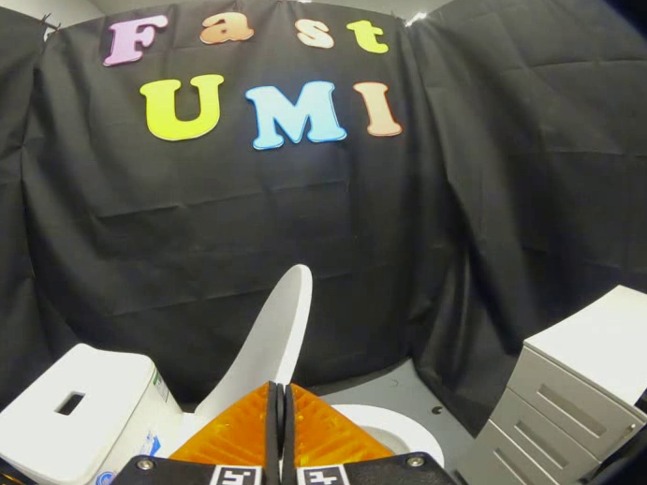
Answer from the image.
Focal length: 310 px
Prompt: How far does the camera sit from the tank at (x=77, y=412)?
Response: 259 millimeters

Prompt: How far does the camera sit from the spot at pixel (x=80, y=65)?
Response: 763 millimeters

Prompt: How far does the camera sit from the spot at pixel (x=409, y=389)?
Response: 1116 millimeters

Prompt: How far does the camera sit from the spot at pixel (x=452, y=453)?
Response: 691 millimeters

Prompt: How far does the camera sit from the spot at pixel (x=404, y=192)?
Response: 1328 millimeters

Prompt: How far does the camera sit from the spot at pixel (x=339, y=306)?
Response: 1238 millimeters

